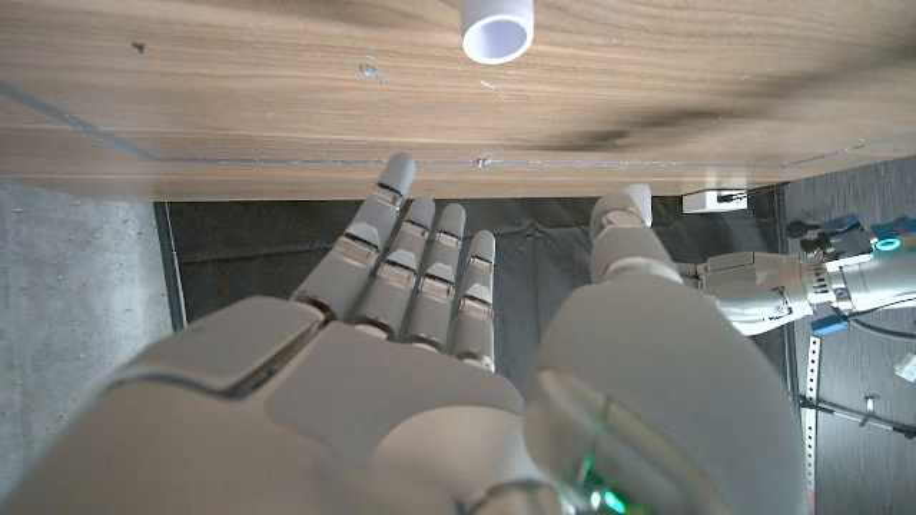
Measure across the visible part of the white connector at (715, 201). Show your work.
Real span ≈ 16.0 cm
Edges: (683, 201), (746, 201)
Span in the image = 746 - 683 = 63 px
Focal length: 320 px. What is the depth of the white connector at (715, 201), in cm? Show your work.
Distance = focal length · real span / span in the image = 320 · 16.0 / 63 = 81.3 cm
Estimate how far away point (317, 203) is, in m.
0.682
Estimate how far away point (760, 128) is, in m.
0.404
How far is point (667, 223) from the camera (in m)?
0.867
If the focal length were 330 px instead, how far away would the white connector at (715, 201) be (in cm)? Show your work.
Distance = focal length · real span / span in the image = 330 · 16.0 / 63 = 83.8 cm
